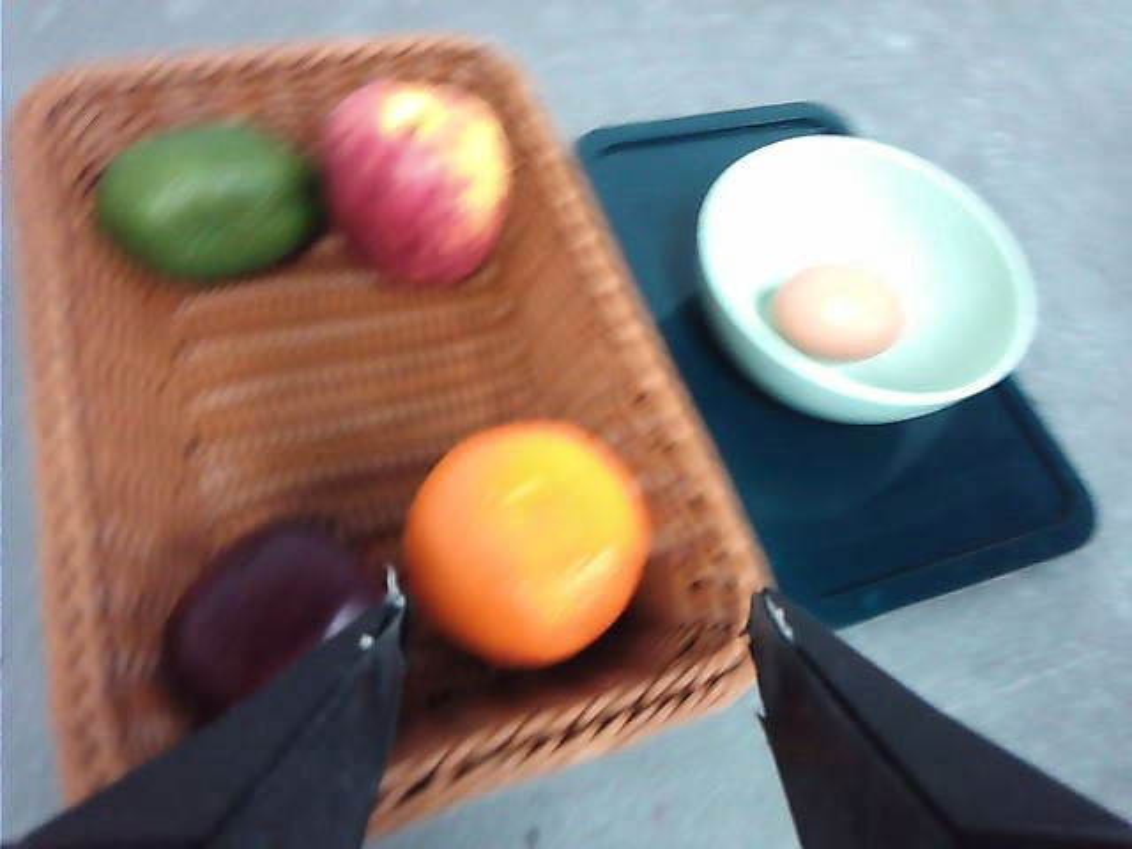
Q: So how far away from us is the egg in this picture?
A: 14.4 inches
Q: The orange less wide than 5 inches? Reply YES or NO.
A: YES
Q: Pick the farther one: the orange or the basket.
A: the basket
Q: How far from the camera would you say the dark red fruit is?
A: 8.7 inches
